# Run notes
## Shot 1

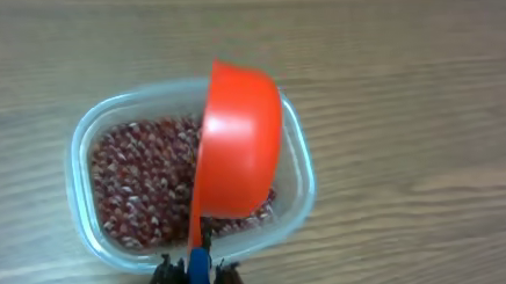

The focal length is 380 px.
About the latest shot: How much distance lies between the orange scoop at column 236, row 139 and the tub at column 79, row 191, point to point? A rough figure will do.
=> I get 134 mm.
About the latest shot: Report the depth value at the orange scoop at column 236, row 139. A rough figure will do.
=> 123 mm, roughly.
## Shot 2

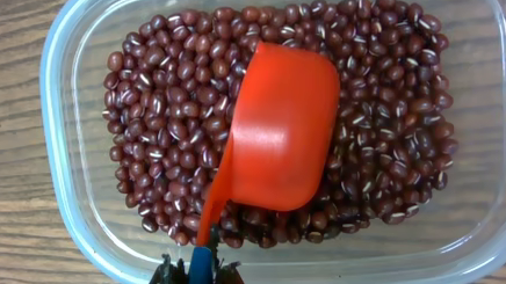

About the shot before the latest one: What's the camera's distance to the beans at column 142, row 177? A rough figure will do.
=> Maybe 248 mm.
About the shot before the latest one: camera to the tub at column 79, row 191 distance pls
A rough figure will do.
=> 211 mm.
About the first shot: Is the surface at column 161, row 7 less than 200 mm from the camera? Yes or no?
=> No
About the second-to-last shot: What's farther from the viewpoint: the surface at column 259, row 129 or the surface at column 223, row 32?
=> My answer is the surface at column 223, row 32.
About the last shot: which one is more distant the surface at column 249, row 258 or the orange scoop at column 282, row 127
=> The surface at column 249, row 258 is the farther one.
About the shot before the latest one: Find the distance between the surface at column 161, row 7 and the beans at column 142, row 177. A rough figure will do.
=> It's about 176 mm.
